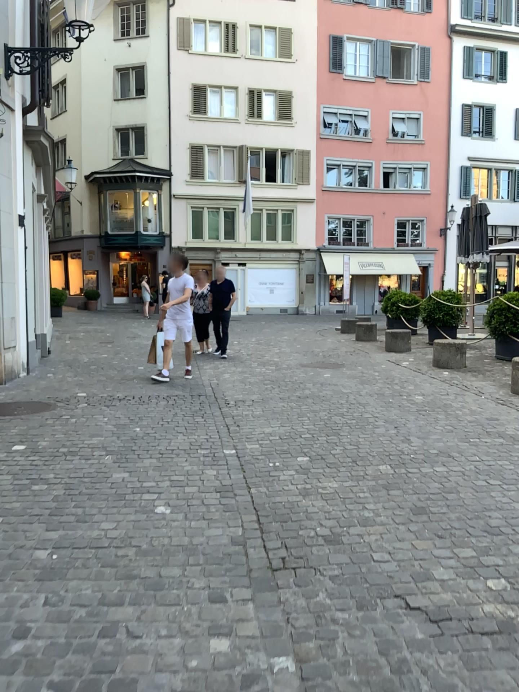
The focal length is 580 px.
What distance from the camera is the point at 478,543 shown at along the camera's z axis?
9.23ft

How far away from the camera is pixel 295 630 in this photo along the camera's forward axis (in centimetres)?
216

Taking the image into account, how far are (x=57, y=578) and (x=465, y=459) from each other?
9.39 feet

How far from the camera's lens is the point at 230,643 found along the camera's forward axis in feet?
6.82

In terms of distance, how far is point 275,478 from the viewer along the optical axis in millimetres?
3789

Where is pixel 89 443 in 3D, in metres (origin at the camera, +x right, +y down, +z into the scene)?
(-1.31, 0.81, 4.47)

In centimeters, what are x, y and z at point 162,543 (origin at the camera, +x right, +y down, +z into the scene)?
(-48, 101, 286)

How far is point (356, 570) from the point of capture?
259 centimetres

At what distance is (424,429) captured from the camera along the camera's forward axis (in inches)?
193

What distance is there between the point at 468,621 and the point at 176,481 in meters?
2.04

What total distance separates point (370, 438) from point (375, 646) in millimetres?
2693

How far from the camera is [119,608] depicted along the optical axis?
2.28 metres

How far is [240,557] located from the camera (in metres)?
2.73

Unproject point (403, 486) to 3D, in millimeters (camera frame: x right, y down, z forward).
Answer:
(899, 923, 3596)

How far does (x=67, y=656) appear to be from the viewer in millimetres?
1976

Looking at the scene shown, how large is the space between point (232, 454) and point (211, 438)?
0.45 m

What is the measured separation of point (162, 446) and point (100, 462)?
1.82 feet
